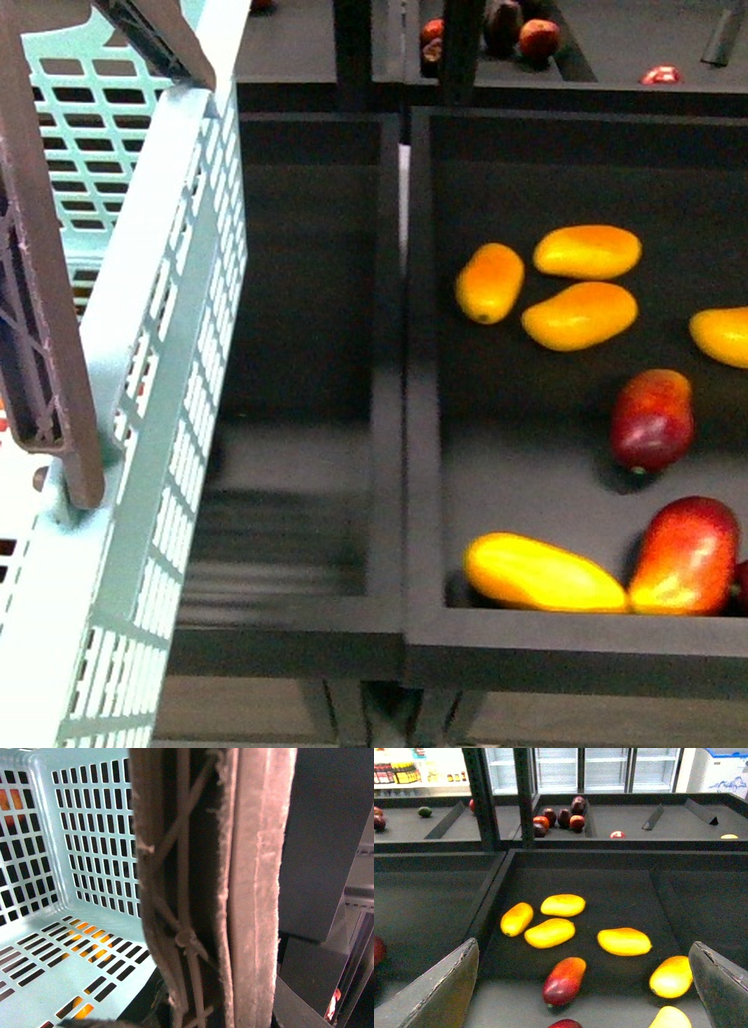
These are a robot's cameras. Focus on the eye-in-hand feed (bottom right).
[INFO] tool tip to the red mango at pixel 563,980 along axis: 27.5 cm
